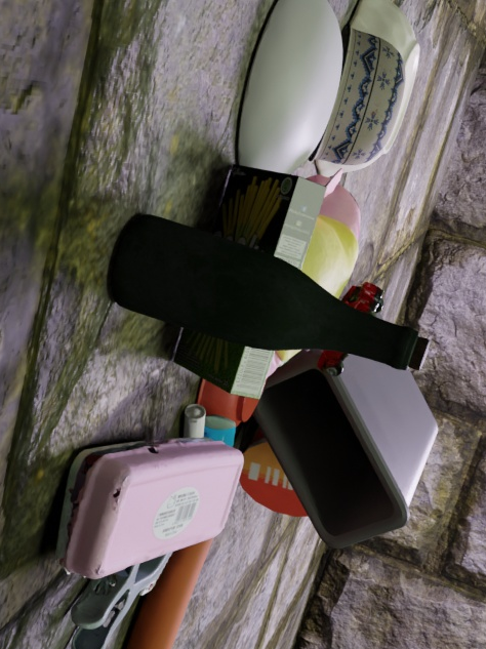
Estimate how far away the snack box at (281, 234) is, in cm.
64.8
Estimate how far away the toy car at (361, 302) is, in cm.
82.1
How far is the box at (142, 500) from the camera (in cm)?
63.4
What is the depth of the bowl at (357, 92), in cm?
79.5
